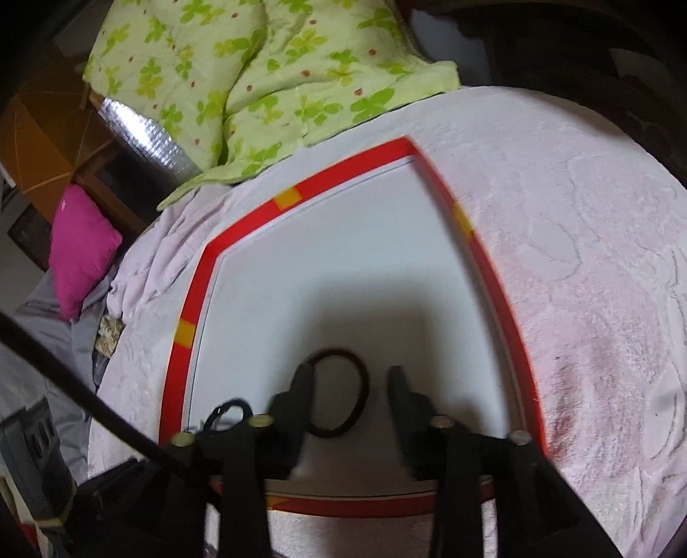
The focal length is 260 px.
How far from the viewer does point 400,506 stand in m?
0.083

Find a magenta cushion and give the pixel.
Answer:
(81, 253)

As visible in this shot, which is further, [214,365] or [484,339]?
[214,365]

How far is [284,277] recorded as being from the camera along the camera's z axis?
21.9 cm

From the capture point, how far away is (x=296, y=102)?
478 millimetres

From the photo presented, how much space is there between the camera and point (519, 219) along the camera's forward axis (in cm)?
15.5

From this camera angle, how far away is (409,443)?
7.1 centimetres

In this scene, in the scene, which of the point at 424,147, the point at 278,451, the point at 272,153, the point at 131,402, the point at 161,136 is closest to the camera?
the point at 278,451

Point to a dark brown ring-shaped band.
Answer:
[343,391]

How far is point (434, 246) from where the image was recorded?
169 millimetres

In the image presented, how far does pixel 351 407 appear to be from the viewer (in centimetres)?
13.6

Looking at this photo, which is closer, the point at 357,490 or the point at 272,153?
the point at 357,490

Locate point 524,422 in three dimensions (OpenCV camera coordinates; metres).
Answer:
(0.082, 0.056, 0.094)

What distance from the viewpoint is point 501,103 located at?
250 millimetres

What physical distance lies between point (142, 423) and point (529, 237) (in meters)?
0.450

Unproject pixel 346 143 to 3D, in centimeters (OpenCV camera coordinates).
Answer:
(-0.2, -24.5, 35.4)

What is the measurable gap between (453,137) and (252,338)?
0.296 metres

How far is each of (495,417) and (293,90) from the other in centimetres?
70.3

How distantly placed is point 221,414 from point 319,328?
0.102 m
